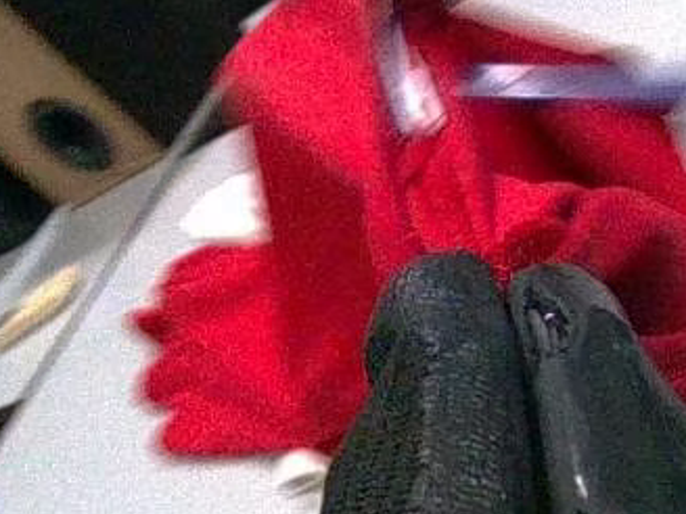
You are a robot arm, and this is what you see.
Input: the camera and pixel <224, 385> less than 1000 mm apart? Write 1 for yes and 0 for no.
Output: 1
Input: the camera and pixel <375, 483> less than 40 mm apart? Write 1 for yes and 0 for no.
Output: 0
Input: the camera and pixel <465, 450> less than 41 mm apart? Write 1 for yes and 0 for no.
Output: 0
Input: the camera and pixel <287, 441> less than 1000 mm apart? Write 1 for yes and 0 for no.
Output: 1
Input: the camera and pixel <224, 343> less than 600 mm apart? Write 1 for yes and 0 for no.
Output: 1
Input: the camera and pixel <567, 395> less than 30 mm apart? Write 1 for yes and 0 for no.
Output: 0
